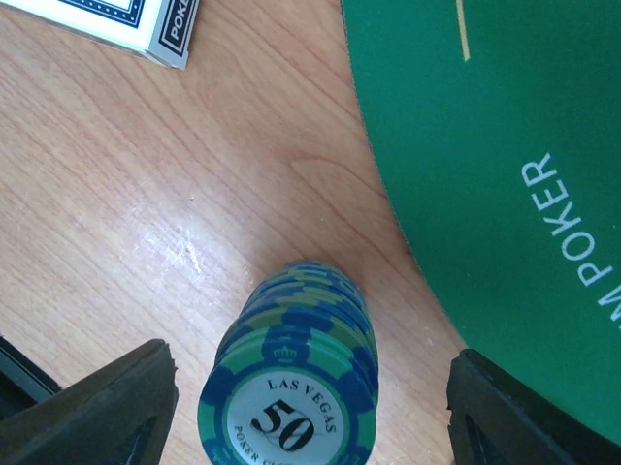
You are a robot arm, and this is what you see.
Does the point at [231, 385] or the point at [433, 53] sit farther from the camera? The point at [433, 53].
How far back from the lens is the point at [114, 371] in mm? 72 millimetres.
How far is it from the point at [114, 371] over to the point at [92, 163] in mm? 89 millimetres.
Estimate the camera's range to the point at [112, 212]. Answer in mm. 135 millimetres.
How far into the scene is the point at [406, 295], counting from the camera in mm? 133 millimetres.
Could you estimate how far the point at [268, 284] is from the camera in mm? 108 millimetres.
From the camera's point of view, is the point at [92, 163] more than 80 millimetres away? Yes.
